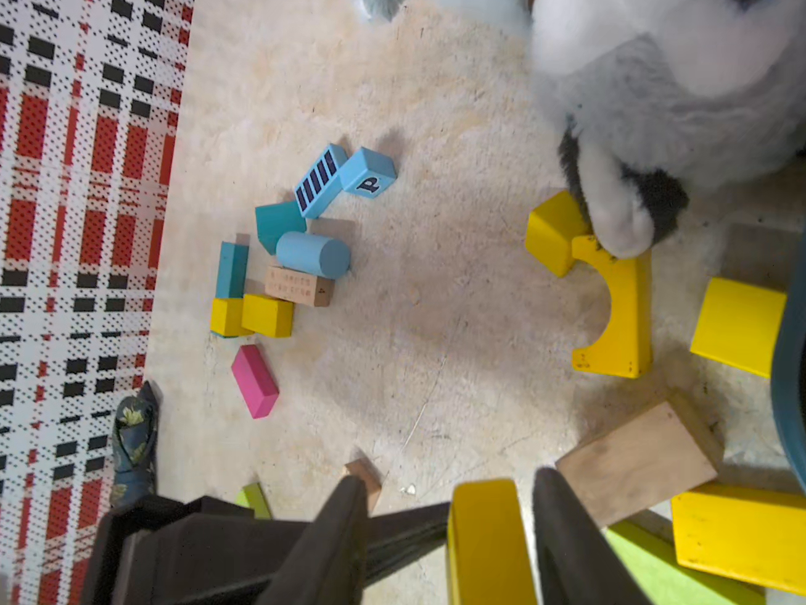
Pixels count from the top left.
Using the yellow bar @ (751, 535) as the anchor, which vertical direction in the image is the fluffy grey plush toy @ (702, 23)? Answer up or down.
Up
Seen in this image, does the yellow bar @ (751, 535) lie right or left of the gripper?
Right
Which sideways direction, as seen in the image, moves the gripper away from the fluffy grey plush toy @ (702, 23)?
Left
